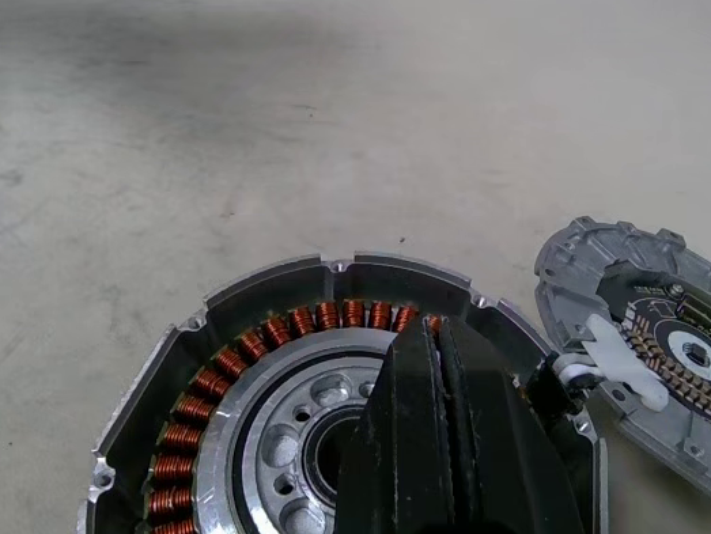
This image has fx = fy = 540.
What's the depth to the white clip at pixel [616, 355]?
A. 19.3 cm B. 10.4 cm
B
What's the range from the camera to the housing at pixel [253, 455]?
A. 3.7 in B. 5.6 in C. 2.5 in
A
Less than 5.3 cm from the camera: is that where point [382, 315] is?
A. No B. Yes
A
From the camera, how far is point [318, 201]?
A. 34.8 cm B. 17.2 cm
B
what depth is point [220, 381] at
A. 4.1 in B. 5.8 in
A
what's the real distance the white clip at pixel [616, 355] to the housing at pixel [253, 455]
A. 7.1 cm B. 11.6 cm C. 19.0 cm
A
